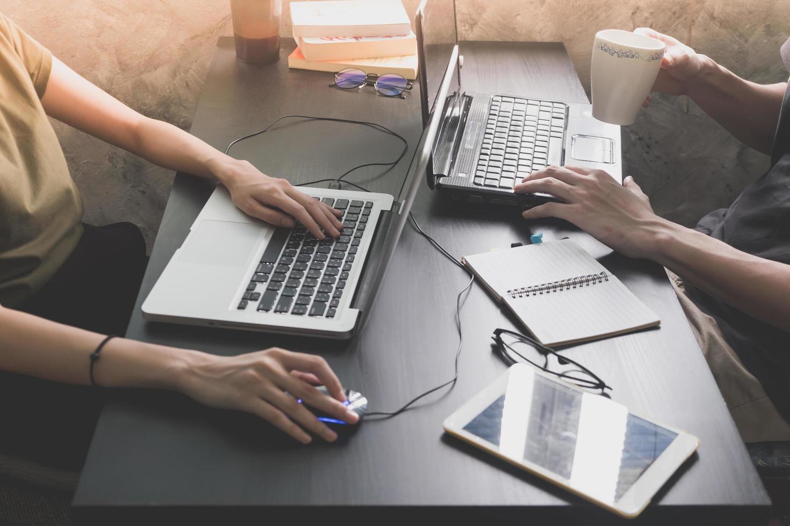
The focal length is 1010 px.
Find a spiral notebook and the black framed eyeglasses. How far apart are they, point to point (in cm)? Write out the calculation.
Spiral notebook: pixel (561, 292), depth ≈ 109.6 cm
Black framed eyeglasses: pixel (546, 360), depth ≈ 101.4 cm
Difference across the image ≈ 7.2 cm
Depth difference = 109.6 - 101.4 = 8.2 cm
Distance = sqrt(difference across the image^2 + depth difference^2) = sqrt(7.2^2 + 8.2^2) = 10.9 cm
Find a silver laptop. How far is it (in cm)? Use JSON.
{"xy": [289, 260], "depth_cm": 111.4}
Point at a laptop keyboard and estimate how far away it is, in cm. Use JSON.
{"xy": [308, 267], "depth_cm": 110.5}
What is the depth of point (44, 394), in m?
1.16
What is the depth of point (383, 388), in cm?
99.0
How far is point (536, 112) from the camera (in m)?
1.44
